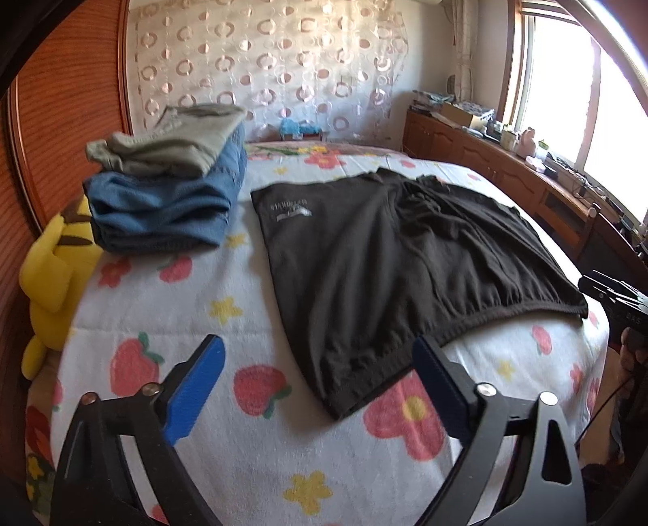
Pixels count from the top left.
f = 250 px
Need depth of the point at x=401, y=197 from the camera. (Unit: m) Just the number. -> 0.285
How far is the point at x=446, y=153 from me, looking through this camera? (Unit: m) Just the number. -> 1.479
Tell me the distance from the viewpoint to the point at x=491, y=308. (Unit: m) Just the number. -> 0.179
Which is the far one, the point at x=287, y=101 or the point at x=504, y=393? -> point at x=287, y=101
How far back is the point at x=177, y=291 relative to the point at x=431, y=428, as seen by the camera? (Unit: m) Just the number. -> 0.061
